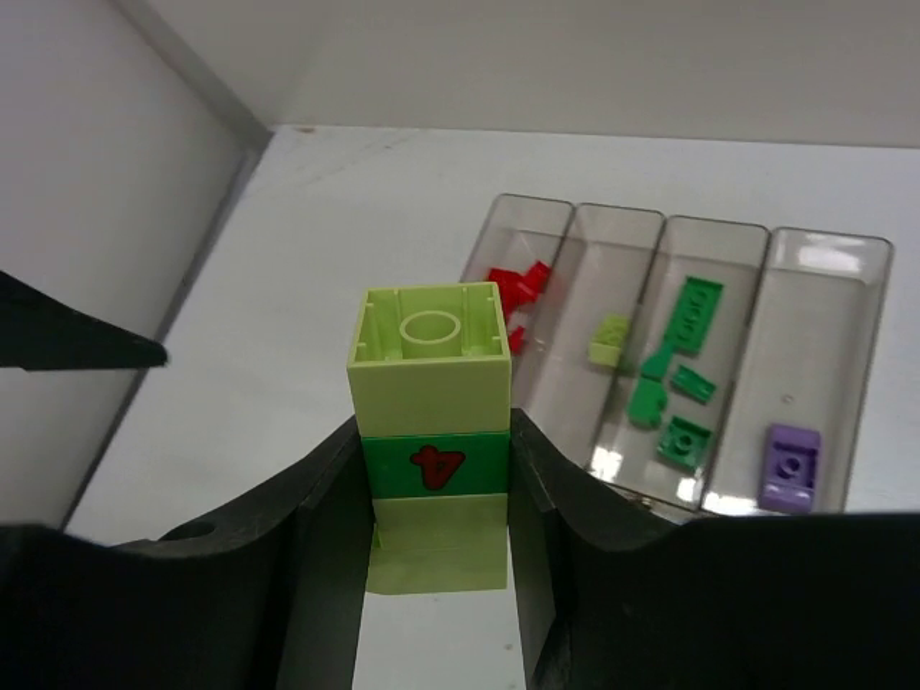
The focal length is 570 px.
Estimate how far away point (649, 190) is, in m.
0.547
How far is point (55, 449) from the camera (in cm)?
69.7
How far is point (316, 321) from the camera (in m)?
0.632
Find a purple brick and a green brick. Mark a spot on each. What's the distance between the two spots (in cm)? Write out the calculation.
Purple brick: pixel (794, 449), depth ≈ 40.3 cm
Green brick: pixel (429, 358), depth ≈ 12.1 cm
Difference across the image ≈ 25.4 cm
Depth difference = 40.3 - 12.1 = 28.2 cm
Total distance = √(difference across the image² + depth difference²) = √(25.4² + 28.2²) = 38.0 cm
